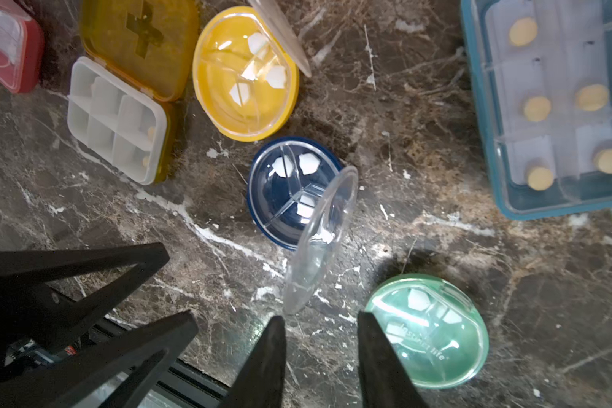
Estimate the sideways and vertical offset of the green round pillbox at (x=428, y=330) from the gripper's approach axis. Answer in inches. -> 2.7in right, then 2.8in down
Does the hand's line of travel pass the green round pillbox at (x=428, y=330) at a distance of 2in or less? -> No
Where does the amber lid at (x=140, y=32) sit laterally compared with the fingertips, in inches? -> 5.5in left
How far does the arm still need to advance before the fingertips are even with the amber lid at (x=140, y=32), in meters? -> About 0.158m
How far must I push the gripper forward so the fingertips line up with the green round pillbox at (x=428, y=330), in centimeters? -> About 4.9cm
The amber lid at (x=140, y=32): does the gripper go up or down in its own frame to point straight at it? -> Up
